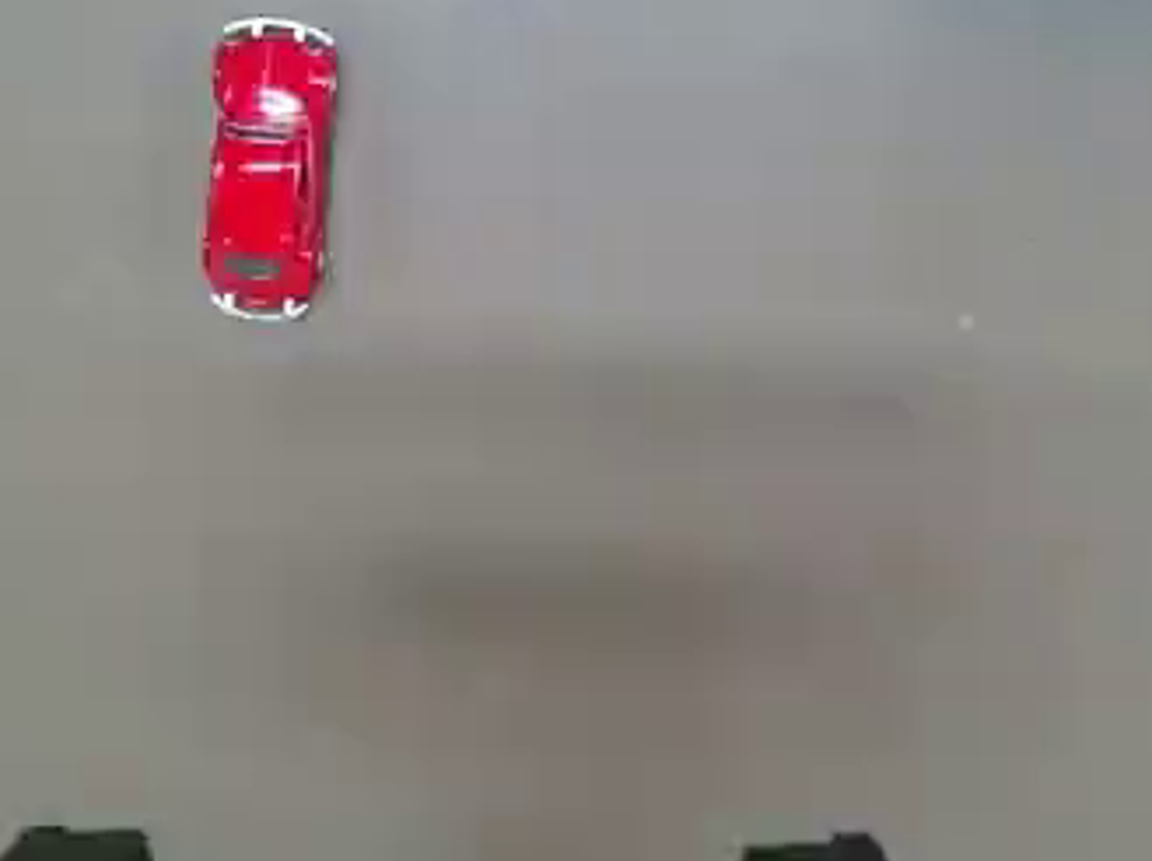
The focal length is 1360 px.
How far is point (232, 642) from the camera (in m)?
0.599
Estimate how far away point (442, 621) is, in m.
0.594
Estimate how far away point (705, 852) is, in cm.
62.0
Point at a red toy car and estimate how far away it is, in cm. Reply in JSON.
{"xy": [264, 243], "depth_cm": 51.9}
